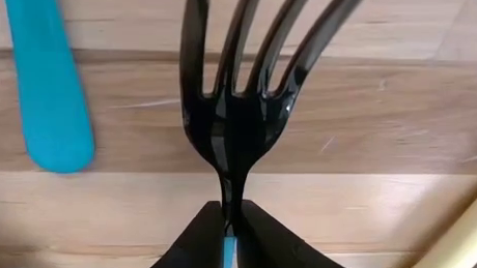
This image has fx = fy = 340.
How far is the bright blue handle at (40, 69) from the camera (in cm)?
8.4
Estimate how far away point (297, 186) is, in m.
0.129
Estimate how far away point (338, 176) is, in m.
0.125
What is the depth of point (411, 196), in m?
0.135
